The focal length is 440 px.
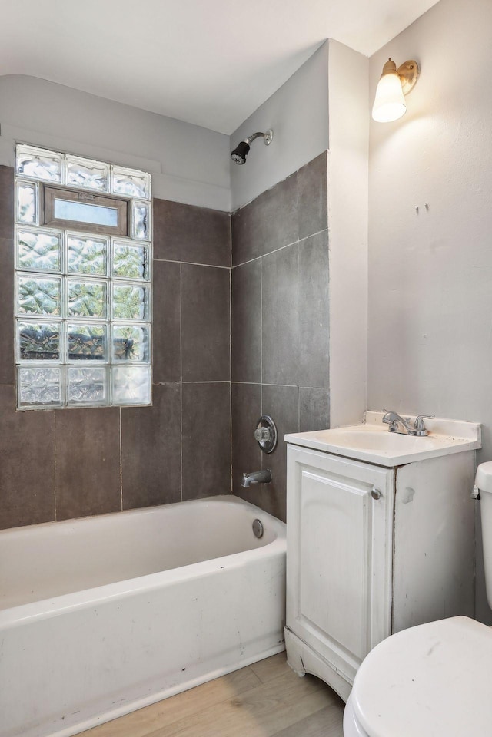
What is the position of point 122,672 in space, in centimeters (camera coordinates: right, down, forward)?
(-40, 98, 140)

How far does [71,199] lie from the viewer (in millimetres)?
2082

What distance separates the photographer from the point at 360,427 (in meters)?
1.80

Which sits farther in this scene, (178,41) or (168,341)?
(168,341)

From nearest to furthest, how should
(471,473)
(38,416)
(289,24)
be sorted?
(471,473), (289,24), (38,416)

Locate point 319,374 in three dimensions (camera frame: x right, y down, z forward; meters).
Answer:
(0.31, 0.02, 1.85)

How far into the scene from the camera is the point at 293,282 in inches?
78.8

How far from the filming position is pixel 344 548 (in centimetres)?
136

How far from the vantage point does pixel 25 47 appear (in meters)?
1.80

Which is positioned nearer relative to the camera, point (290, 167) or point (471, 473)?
point (471, 473)

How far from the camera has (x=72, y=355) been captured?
2.09m

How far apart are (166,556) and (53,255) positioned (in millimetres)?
1575

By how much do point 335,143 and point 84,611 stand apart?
195 cm

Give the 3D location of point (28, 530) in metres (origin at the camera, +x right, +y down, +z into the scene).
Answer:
(-0.98, 0.72, 1.95)

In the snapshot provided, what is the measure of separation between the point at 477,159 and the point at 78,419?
1952 millimetres

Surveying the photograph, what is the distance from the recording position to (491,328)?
4.65ft

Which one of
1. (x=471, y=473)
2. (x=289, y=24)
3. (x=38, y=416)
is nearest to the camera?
(x=471, y=473)

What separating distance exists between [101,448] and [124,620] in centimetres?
91

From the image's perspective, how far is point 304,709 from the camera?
142cm

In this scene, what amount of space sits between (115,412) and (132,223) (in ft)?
3.18

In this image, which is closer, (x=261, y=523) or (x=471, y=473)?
(x=471, y=473)

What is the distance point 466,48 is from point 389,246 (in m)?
0.68

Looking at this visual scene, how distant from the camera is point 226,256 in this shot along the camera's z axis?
251 centimetres
